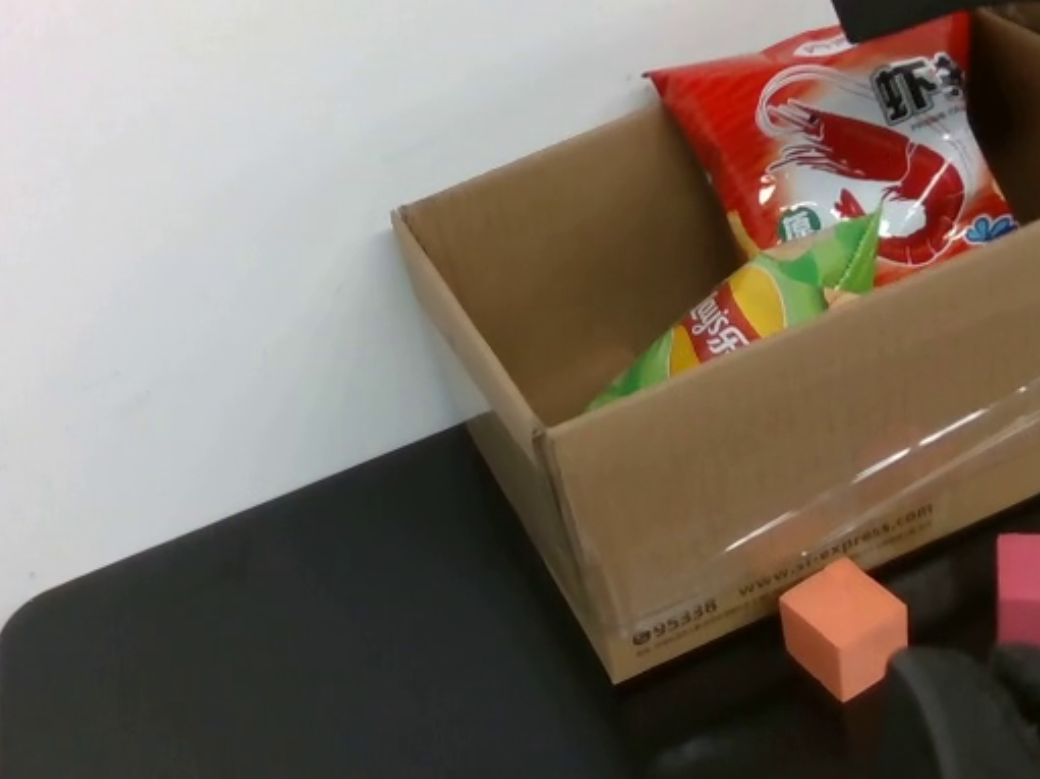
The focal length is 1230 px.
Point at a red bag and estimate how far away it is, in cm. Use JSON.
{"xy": [863, 145], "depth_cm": 59.6}
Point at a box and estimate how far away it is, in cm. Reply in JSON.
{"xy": [821, 470], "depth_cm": 50.2}
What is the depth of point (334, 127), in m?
0.606
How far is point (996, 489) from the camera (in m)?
0.552
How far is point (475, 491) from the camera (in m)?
0.671
